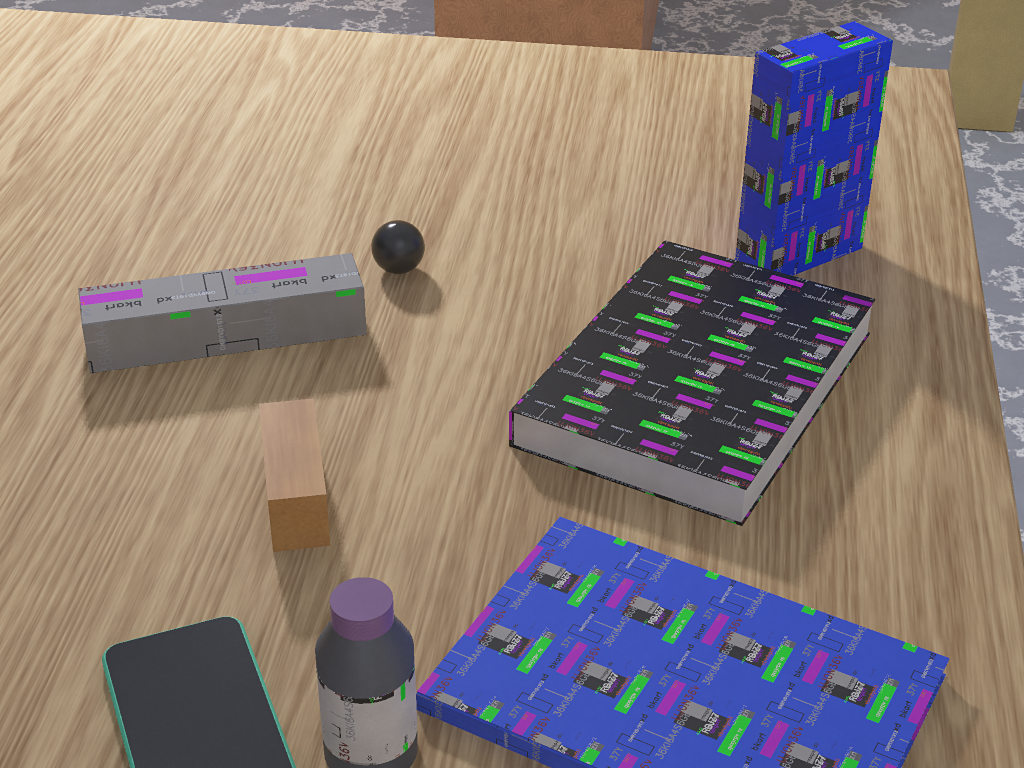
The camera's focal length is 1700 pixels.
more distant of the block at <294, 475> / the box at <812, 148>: the box
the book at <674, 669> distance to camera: 89.4 cm
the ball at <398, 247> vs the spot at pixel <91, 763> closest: the spot at pixel <91, 763>
